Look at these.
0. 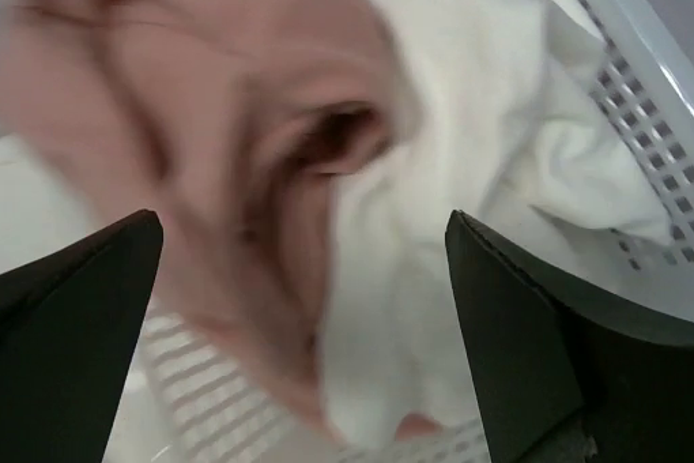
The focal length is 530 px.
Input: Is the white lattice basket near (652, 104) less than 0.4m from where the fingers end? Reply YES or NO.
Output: YES.
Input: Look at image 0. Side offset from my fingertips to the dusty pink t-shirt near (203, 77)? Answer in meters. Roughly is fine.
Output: 0.04m left.
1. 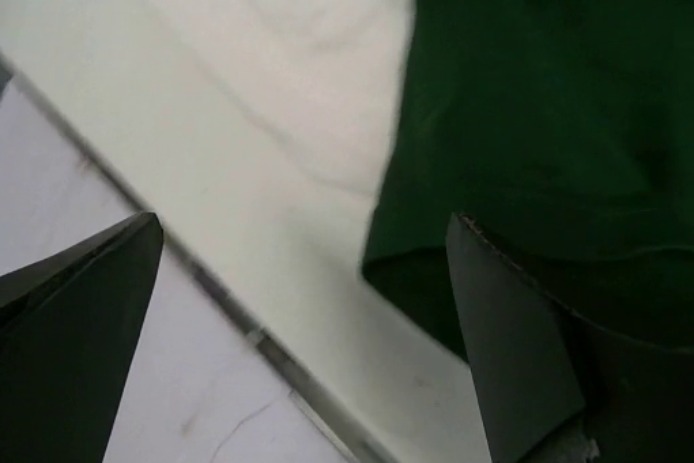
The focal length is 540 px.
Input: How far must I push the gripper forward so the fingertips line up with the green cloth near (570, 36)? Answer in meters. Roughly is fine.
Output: About 0.09m.
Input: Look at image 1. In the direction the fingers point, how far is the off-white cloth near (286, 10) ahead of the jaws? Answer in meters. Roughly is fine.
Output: About 0.15m.
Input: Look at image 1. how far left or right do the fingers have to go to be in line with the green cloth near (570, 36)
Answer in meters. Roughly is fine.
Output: 0.10m right.
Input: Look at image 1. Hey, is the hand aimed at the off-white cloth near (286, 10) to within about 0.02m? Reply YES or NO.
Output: NO.
